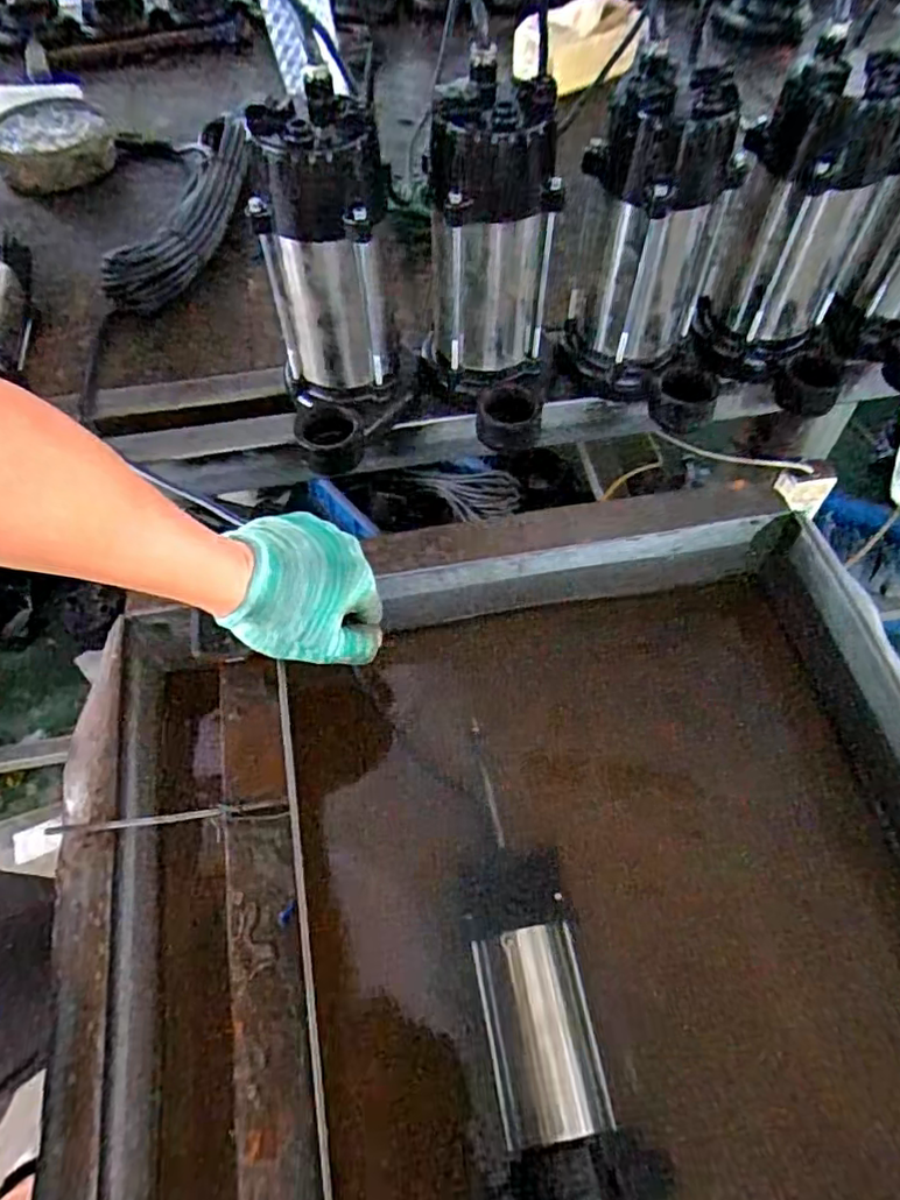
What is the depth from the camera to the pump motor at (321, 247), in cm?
56.9
